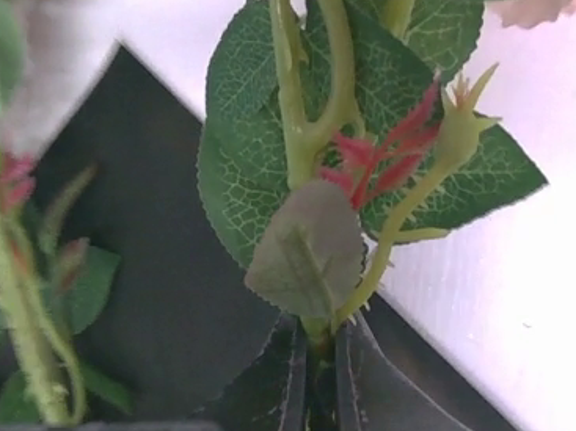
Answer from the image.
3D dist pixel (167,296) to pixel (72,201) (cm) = 5.3
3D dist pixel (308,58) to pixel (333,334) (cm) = 5.3
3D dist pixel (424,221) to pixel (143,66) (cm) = 14.3
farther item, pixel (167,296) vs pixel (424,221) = pixel (167,296)
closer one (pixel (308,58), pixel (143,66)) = pixel (308,58)
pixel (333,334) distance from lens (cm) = 11.7
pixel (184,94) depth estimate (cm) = 22.7
